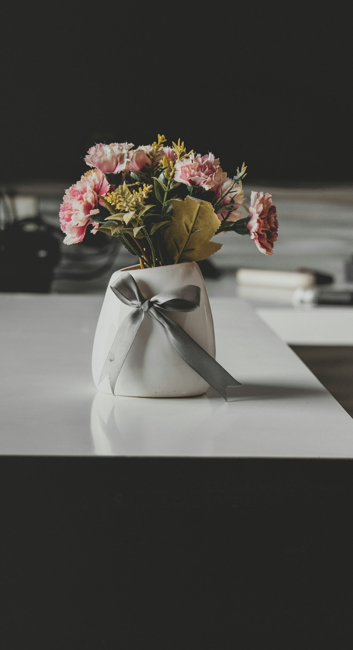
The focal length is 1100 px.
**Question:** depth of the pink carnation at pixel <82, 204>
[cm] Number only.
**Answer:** 87.2

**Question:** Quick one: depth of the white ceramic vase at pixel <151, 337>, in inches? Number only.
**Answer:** 34.9

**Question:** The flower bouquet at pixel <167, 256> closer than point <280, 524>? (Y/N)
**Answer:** N

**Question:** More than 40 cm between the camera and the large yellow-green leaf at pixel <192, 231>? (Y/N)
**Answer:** Y

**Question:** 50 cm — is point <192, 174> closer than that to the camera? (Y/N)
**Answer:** N

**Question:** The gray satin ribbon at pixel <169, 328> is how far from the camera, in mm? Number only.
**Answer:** 882

